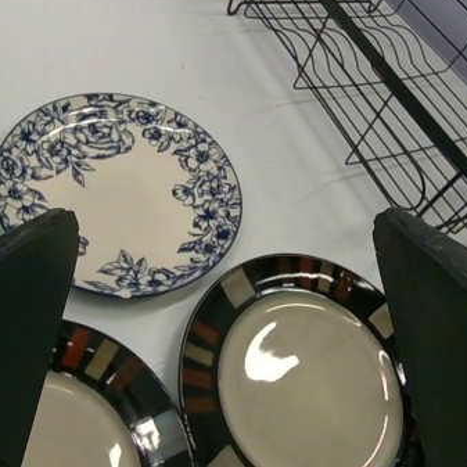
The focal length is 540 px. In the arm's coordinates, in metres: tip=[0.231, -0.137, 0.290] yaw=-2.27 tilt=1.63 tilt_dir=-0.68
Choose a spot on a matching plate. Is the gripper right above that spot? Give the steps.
Matching plate: at (293, 379)
Going straight down, the gripper lands at: (91, 462)
Offset right in the picture ~ 0.148 m
Offset up in the picture ~ 0.073 m
Picture right, in the arm's axes = (cos(yaw), sin(yaw)) = (cos(-2.27), sin(-2.27)) = (-0.644, -0.765)
Picture up, in the arm's axes = (-sin(yaw), cos(yaw)) = (0.765, -0.644)
Move = offset right * picture right + offset up * picture up = 0.148 * (-0.644, -0.765) + 0.073 * (0.765, -0.644) = (-0.039, -0.160) m
Goal = tip + move = (0.231, -0.137) + (-0.039, -0.160) = (0.192, -0.297) m
Length of the move = sqrt((-0.039)**2 + (-0.160)**2) = 0.165 m
Lined up (within 0.02 m)? 0.165 >= 0.02, so no
